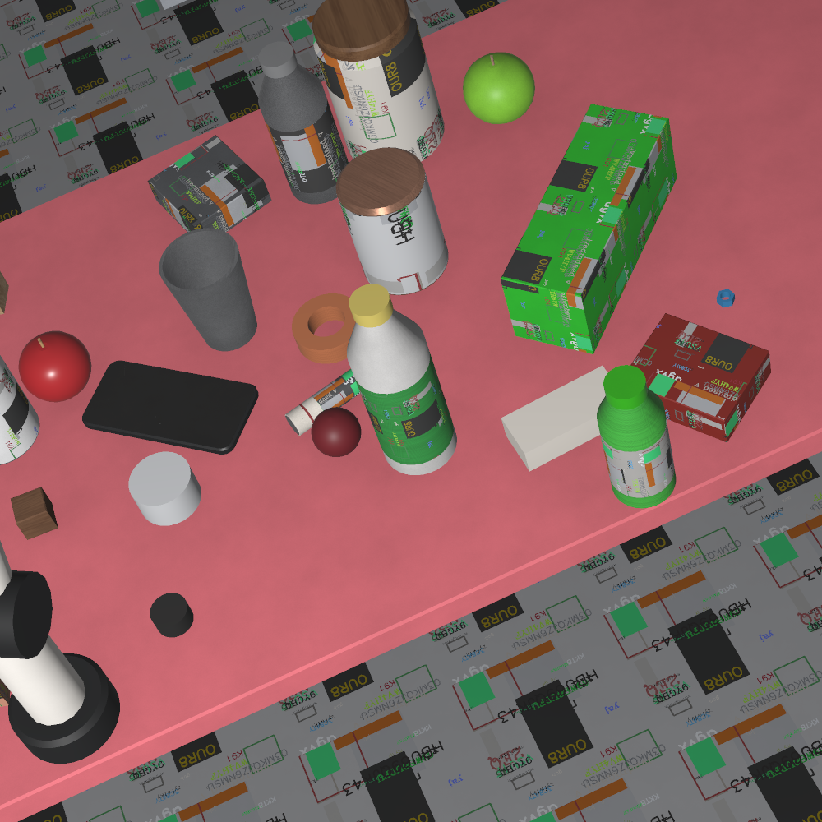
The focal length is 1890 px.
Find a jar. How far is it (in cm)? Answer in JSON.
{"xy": [377, 76], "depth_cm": 158.3}
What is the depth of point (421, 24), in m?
2.848
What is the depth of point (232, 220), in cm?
167.7
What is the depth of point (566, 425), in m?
1.455
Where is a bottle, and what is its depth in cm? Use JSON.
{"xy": [635, 439], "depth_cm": 135.5}
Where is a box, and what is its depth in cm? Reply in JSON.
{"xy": [210, 188], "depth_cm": 167.7}
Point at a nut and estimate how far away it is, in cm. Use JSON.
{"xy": [724, 294], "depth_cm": 152.4}
